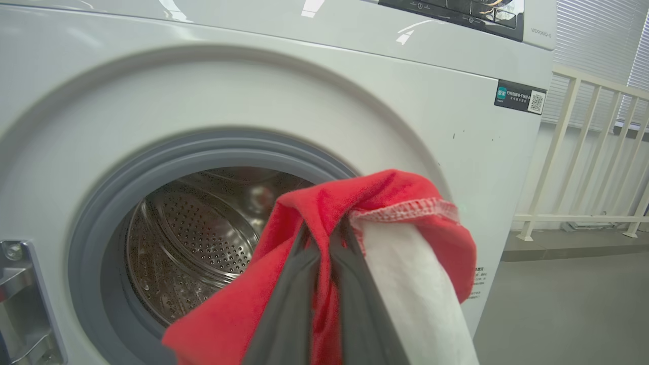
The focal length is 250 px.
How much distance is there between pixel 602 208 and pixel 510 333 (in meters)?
1.308

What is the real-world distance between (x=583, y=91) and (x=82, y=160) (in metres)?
1.956

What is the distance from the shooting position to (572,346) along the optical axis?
35.73 inches

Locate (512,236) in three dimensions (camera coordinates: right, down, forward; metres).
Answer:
(1.124, 0.253, 1.449)

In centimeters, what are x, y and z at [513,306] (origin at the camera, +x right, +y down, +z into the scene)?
(85.4, 50.6, 108.6)

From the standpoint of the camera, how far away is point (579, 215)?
4.931 ft

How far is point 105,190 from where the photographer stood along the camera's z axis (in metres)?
0.205

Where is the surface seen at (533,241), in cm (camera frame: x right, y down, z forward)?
(125.0, 28.1, 144.1)

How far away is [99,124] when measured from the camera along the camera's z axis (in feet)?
0.626

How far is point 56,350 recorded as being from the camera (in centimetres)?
23.5

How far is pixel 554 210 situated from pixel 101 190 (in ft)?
6.640

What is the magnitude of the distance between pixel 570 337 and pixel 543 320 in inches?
4.09

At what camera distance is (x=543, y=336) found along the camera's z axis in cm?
94.5

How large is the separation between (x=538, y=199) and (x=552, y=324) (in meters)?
0.679

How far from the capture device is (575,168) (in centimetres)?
138.2

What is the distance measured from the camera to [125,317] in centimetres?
28.1

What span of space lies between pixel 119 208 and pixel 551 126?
1821mm

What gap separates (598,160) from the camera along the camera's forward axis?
1.391 m
